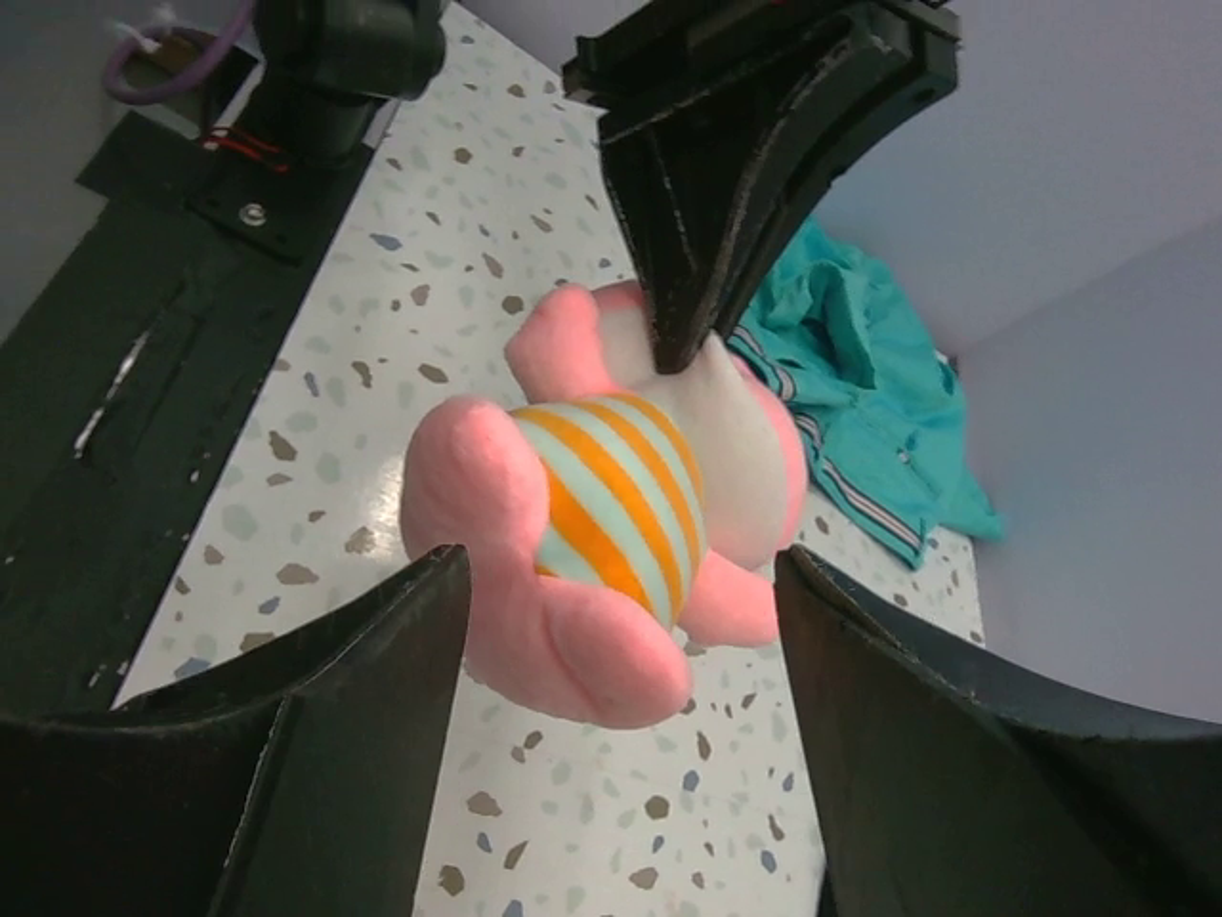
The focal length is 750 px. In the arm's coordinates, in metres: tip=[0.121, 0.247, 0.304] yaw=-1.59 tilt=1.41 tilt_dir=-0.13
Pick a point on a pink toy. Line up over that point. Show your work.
Pink toy: at (575, 650)
Spot straight below the gripper: (483, 633)
Offset right in the image ≈ 0.016 m
Offset up in the image ≈ -0.007 m
Image right, in the arm's axes = (cos(yaw), sin(yaw)) = (cos(-1.59), sin(-1.59)) = (-0.019, -1.000)
Image up, in the arm's axes = (-sin(yaw), cos(yaw)) = (1.000, -0.019)
Move = offset right · image right + offset up · image up = 0.016 · (-0.019, -1.000) + (-0.007) · (1.000, -0.019) = (-0.007, -0.016) m
Goal = tip + move = (0.121, 0.247) + (-0.007, -0.016) = (0.114, 0.231) m
Distance to move = √((-0.007)² + (-0.016)²) = 0.017 m
Lined up to begin with (within 0.02 m)? 0.017 < 0.02, so yes
